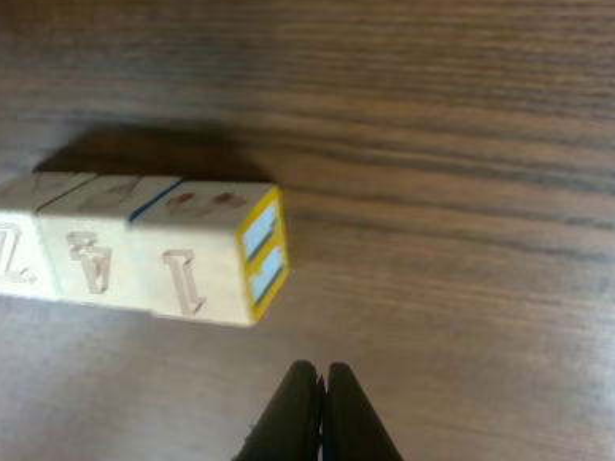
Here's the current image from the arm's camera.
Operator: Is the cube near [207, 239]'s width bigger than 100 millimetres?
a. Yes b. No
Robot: b
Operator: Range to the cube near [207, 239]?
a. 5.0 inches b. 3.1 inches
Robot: a
